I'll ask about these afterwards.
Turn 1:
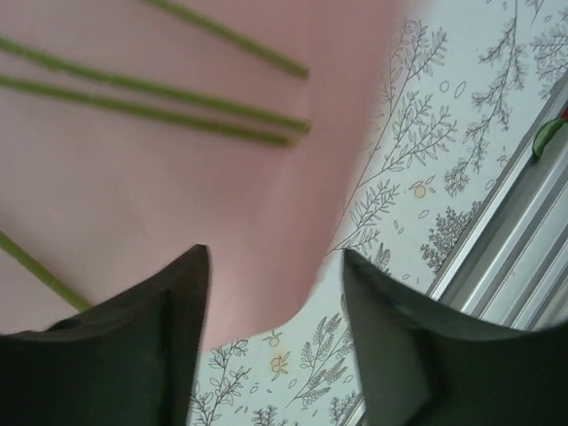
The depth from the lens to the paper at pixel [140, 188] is 180 mm.
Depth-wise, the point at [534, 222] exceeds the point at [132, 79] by 93 mm.
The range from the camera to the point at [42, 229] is 171 mm.
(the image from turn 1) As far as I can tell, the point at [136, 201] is 181 mm from the camera.
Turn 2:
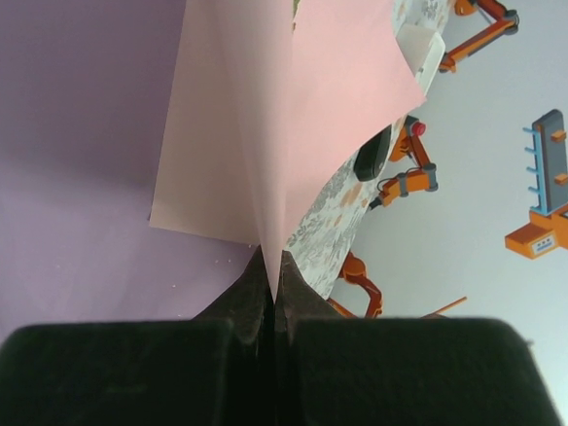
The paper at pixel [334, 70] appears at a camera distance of 356 mm.
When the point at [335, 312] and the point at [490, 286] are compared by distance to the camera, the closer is the point at [335, 312].
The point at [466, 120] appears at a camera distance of 693 mm.
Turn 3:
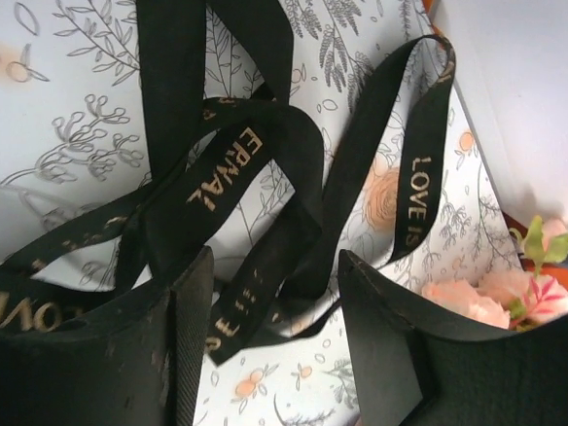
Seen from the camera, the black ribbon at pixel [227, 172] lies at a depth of 156 mm.
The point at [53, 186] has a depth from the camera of 137 mm.
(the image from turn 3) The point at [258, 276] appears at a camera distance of 182 mm.
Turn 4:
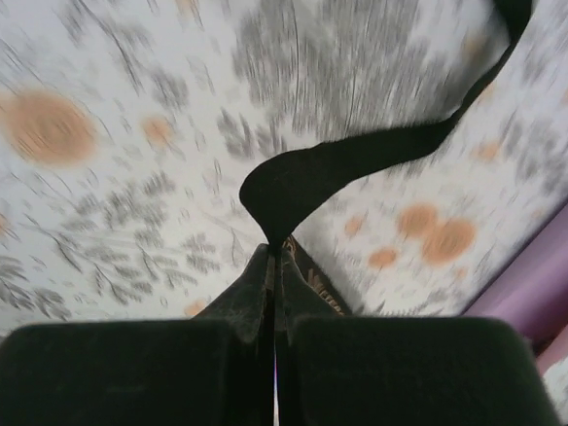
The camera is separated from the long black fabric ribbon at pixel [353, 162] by 242 mm.
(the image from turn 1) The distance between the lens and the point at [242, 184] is 195 mm.
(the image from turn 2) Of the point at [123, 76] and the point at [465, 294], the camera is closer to the point at [123, 76].
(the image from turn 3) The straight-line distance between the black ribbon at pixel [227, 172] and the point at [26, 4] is 86 mm.
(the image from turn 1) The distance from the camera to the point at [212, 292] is 201 mm.
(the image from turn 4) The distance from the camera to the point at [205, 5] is 174 mm.
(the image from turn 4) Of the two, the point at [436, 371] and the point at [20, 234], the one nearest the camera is the point at [436, 371].
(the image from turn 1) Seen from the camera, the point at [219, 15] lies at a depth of 177 mm.
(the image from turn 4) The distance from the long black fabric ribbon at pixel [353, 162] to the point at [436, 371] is 217 mm.
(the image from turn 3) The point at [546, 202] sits 273 mm from the camera.
